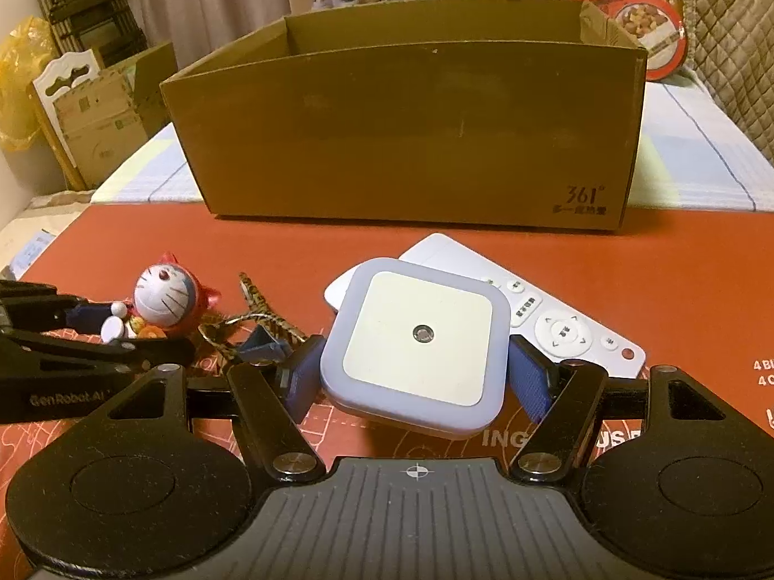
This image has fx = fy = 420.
### Starting at the middle of the photo, does the path to the white remote head towards or away from the left border?
away from

### Two claims: the square night light is to the left of the white remote, or the square night light is to the right of the white remote, from the camera's view. Which direction appears in the false claim: left or right?
right

### Rebuilding this photo as paper cutout layers, should the white remote be placed in front of the square night light?
no

### A snug case is made for the cardboard box at <407, 124> and another for the square night light. Which case should the gripper reach for to store the cardboard box at <407, 124>, the bigger box or the smaller box?
the bigger box

### If the camera can't move and both are equally far away, which of the square night light or the cardboard box at <407, 124> would need a more telephoto setting to fill the picture?
the square night light

### If this scene were split into depth-ordered layers for compositing, would the layer for the square night light sit below the layer for the white remote?
no

